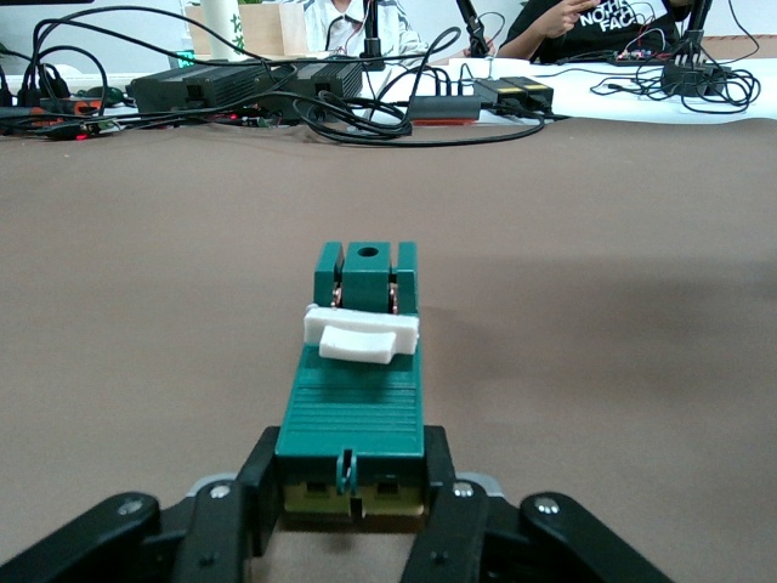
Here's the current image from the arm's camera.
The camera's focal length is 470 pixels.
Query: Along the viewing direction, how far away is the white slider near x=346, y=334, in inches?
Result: 6.1 in.
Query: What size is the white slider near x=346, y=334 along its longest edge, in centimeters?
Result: 3.7 cm.
